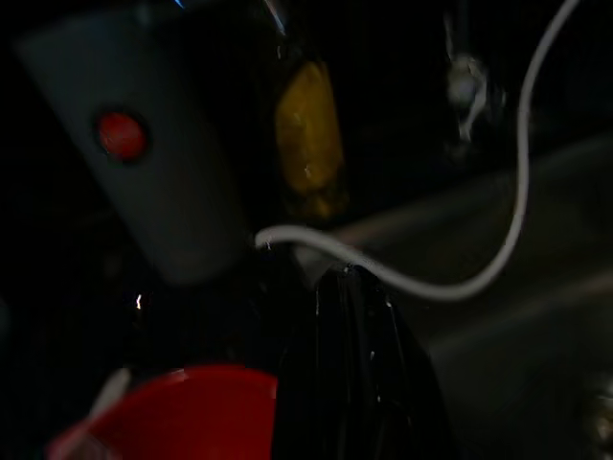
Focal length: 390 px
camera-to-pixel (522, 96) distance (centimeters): 43.3
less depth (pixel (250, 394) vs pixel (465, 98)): pixel (250, 394)
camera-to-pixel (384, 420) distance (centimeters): 6.3
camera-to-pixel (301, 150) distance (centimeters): 43.9
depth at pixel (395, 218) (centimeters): 45.5
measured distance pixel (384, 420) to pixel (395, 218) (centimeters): 40.4
